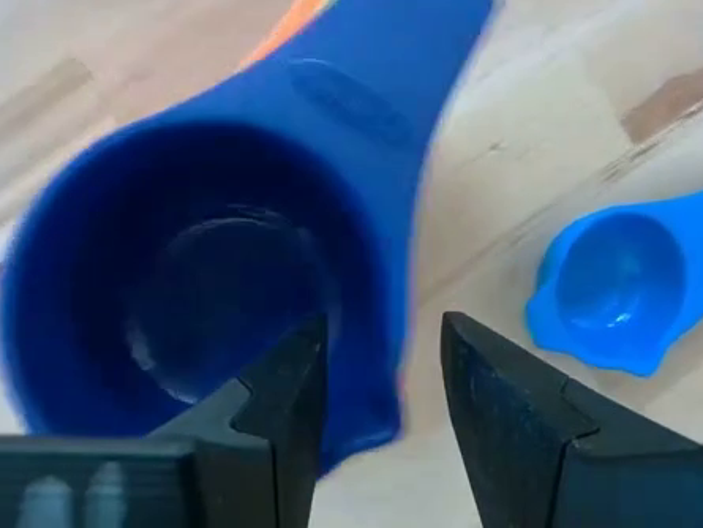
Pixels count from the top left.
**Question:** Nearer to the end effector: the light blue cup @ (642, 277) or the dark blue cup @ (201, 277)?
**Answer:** The dark blue cup

